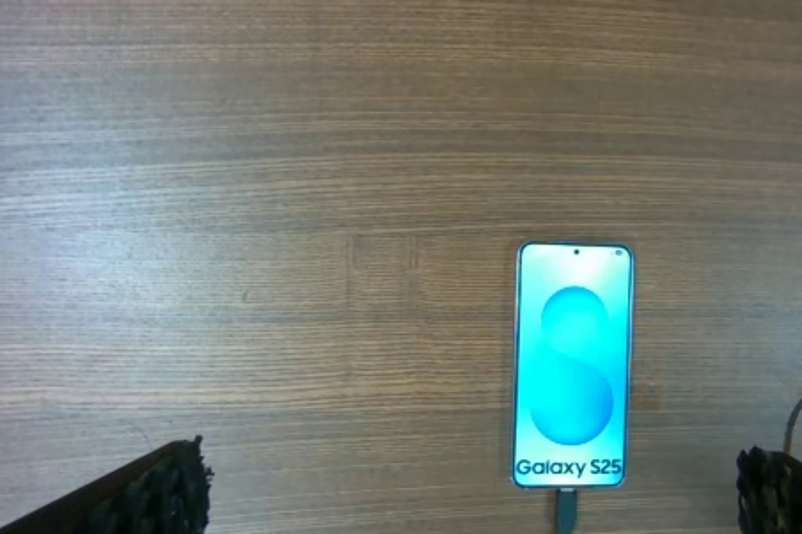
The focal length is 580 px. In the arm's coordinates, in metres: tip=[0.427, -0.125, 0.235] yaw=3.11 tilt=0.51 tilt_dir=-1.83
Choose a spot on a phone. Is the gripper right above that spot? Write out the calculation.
Phone: at (573, 277)
Spot straight below the gripper: (431, 345)
Gap right in the picture ~ 0.085 m
Gap up in the picture ~ 0.042 m
Picture right, in the arm's axes = (cos(yaw), sin(yaw)) = (cos(3.11), sin(3.11)) = (-1.000, 0.032)
Picture up, in the arm's axes = (-sin(yaw), cos(yaw)) = (-0.032, -1.000)
Move = gap right * picture right + gap up * picture up = 0.085 * (-1.000, 0.032) + 0.042 * (-0.032, -1.000) = (-0.086, -0.039) m
New position = tip + move = (0.427, -0.125) + (-0.086, -0.039) = (0.341, -0.164) m
Length of the move = sqrt((-0.086)**2 + (-0.039)**2) = 0.094 m
Lined up (within 0.02 m)? 0.094 >= 0.02, so no
